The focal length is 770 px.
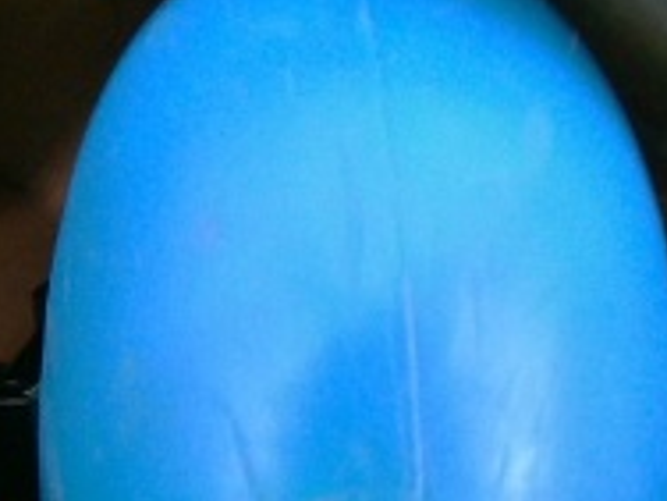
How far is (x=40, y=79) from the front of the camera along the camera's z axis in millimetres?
191

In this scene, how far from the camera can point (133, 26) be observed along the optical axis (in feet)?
0.62

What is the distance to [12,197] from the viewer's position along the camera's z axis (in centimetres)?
18.4

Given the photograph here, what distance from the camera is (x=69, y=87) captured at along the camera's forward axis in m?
0.19

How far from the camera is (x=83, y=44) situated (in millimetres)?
190
